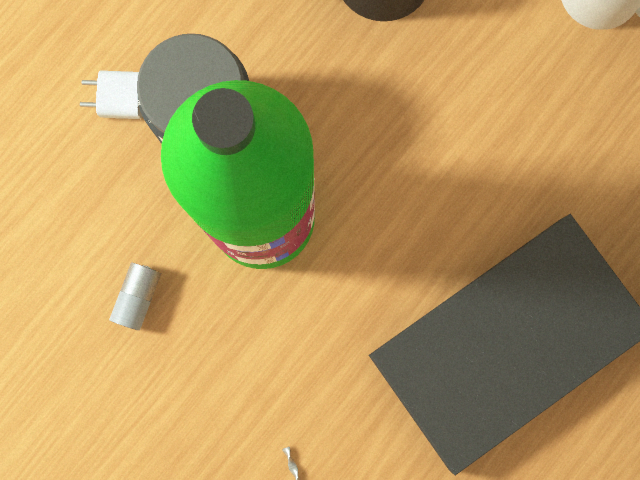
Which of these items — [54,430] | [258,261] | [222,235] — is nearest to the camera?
[222,235]

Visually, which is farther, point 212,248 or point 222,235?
point 212,248

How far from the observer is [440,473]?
2.341ft

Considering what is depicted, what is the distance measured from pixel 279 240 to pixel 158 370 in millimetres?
199

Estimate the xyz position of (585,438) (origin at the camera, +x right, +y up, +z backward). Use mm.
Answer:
(215, -161, -717)

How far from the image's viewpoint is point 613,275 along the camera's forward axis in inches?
27.60

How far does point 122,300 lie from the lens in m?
0.706

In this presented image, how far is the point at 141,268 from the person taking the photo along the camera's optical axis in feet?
2.323

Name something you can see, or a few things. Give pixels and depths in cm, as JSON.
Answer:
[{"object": "bottle", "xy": [243, 171], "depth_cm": 46.4}, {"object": "battery", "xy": [135, 296], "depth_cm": 70.6}]

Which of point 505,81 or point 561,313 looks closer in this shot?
point 561,313

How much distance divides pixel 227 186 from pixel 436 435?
0.311 m

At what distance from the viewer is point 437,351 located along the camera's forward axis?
693 millimetres

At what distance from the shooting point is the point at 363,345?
2.384 ft

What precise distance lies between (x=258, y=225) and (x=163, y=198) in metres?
0.258

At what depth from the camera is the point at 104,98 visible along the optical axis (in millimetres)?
729

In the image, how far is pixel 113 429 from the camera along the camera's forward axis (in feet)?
2.353

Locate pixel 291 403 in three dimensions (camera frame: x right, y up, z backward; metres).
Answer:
(-0.023, -0.133, -0.720)

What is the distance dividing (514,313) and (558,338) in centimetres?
3.9
